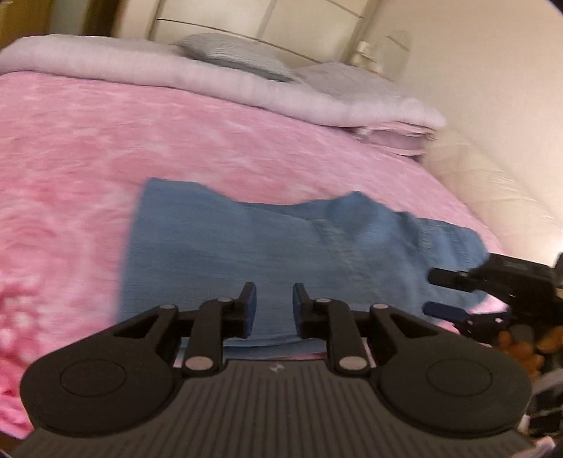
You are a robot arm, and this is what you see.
Q1. If you measured straight from the spot at pixel (360, 22) to the jeans at (267, 254) with a ruler, what would you get? [m] Format: JSON
A1. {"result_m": 2.459}

Q2. Depth reading at the spot at pixel (178, 277)? [m] Format: JSON
A2. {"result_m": 0.218}

Q3. The pink bed at (106, 148) vs the jeans at (267, 254): is the first one nearer the camera? Format: JSON
A3. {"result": false}

Q4. Where along the depth axis is the spot at pixel (100, 200), counting from the camera? [m] Format: JSON
A4. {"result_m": 0.252}

Q5. How far is the pink bed at (106, 148) away from the spot at pixel (100, 200)? [m] Format: JSON
A5. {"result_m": 0.139}

Q6. depth from camera for the spot at pixel (398, 37)
[m] Format: JSON
A6. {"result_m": 1.431}

